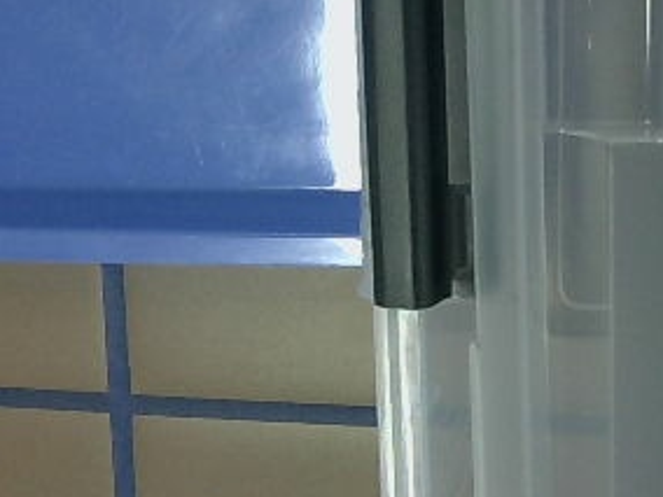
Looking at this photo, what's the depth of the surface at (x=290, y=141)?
The depth is 0.459 m.
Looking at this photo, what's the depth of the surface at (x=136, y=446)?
The depth is 0.523 m.
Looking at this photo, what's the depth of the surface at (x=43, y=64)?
The depth is 0.474 m.
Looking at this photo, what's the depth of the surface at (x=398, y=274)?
The depth is 0.280 m.
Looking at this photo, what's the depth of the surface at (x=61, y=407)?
The depth is 0.526 m.
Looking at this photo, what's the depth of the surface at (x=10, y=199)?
The depth is 0.488 m.
